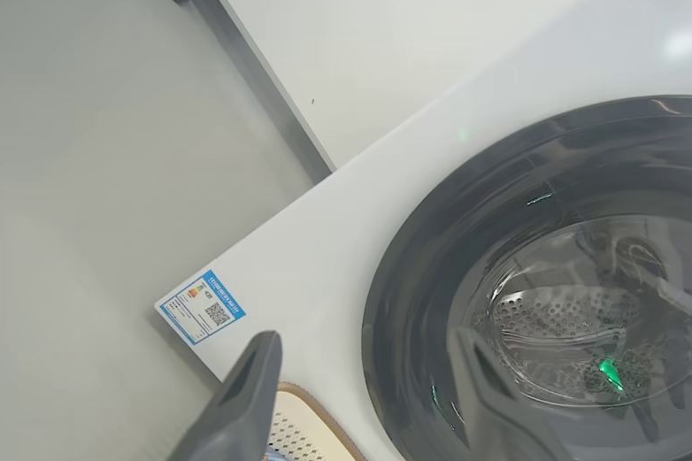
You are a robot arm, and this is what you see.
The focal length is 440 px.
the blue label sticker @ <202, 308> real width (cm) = 6
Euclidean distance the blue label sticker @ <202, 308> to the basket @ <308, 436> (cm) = 21
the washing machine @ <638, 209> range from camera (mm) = 356
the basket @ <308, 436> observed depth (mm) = 547
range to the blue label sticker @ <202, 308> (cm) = 52
